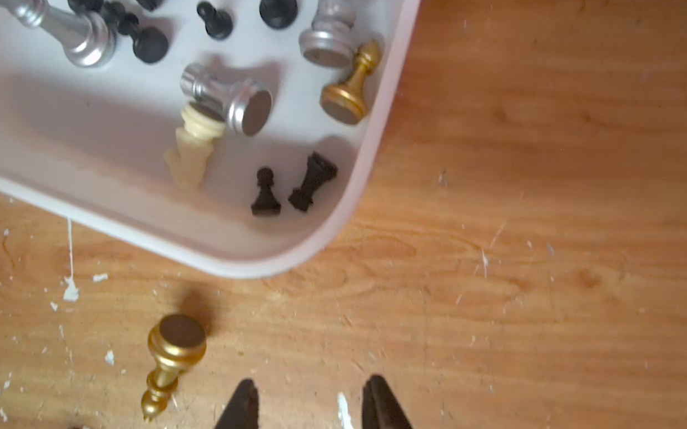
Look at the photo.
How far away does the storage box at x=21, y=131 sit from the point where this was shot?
8.5 inches
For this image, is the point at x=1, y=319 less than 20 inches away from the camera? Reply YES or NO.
YES
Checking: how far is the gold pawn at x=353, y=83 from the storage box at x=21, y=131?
8.2 inches
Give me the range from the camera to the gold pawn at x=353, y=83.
7.1 inches
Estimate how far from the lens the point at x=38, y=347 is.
8.6 inches
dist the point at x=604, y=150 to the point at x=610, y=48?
1.9 inches
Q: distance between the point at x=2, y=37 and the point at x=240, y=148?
6.4 inches
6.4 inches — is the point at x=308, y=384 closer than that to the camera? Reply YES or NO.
NO
